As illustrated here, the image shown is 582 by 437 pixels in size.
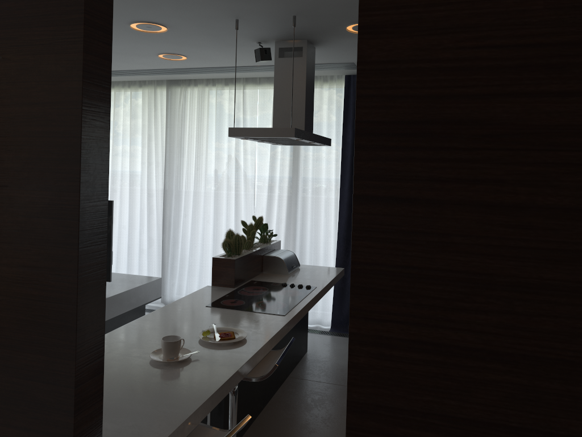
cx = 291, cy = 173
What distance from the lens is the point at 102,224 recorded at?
128cm

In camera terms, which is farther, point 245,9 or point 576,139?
point 245,9

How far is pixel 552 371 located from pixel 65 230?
3.54ft

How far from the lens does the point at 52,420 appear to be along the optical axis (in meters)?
1.22

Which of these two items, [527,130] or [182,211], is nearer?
[527,130]

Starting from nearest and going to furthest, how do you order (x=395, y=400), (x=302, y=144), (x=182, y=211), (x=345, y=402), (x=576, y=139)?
1. (x=576, y=139)
2. (x=395, y=400)
3. (x=345, y=402)
4. (x=302, y=144)
5. (x=182, y=211)

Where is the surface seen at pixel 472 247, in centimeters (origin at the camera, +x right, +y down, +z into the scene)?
(34, 14, 94)

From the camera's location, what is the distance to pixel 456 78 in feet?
3.11

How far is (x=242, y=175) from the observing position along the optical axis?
5420 mm

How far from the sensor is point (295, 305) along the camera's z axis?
10.2 ft

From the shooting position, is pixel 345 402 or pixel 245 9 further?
pixel 345 402

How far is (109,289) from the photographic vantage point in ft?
14.5

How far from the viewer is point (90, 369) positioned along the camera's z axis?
1254 mm

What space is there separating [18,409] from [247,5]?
7.66 ft

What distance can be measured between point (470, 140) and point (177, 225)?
4.98m

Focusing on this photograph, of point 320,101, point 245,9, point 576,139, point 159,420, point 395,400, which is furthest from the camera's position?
point 320,101

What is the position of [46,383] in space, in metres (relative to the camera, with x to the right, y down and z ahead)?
(-0.60, 0.51, 1.23)

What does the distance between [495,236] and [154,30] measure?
311 cm

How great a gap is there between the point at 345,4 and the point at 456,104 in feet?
6.86

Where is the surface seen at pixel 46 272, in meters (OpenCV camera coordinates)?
(-0.60, 0.24, 1.22)

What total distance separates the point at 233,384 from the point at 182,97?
4.04 meters

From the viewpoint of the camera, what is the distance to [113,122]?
5853 mm

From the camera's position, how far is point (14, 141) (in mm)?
1253
